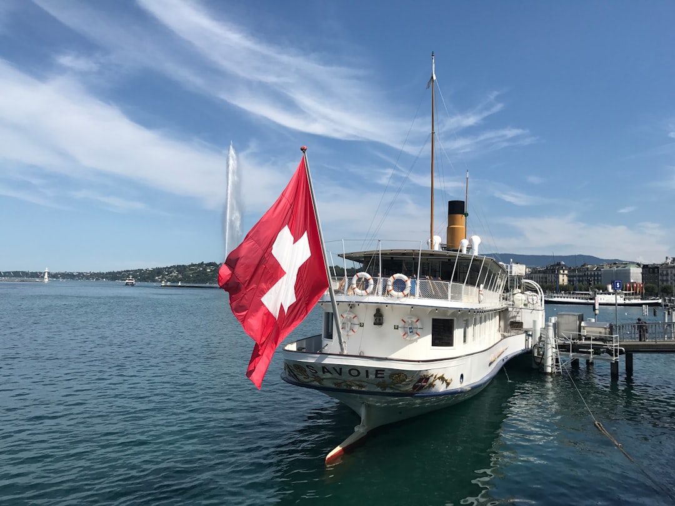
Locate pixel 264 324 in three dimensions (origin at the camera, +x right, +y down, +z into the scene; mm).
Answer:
(-1677, 1649, 10758)

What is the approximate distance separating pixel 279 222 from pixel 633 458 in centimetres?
1298

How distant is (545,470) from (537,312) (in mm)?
21723

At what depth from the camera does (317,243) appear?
470 inches

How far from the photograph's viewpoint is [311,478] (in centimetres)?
1229

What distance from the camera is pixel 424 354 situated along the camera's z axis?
15.7m

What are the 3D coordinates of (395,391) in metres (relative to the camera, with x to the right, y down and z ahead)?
(1.72, 4.08, 13.71)

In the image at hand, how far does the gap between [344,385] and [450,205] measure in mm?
15449

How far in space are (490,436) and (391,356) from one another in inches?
176

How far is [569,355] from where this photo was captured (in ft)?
87.5

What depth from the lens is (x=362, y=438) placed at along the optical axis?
14523mm

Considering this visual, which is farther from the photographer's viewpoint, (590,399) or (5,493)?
(590,399)

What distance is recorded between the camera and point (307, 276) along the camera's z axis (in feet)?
38.3

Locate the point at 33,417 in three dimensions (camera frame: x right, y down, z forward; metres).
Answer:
(-11.11, 6.02, 17.06)

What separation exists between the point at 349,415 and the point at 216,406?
18.2 ft

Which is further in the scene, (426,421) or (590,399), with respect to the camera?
(590,399)

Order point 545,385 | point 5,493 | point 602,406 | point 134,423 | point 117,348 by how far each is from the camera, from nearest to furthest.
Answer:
point 5,493 < point 134,423 < point 602,406 < point 545,385 < point 117,348

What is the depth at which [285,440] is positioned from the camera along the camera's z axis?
15.1 metres

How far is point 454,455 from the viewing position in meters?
14.2

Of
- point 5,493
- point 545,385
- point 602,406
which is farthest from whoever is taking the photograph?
point 545,385

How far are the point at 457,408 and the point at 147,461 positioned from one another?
1143 centimetres

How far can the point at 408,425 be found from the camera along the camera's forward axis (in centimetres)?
1619

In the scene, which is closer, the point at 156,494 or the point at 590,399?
the point at 156,494
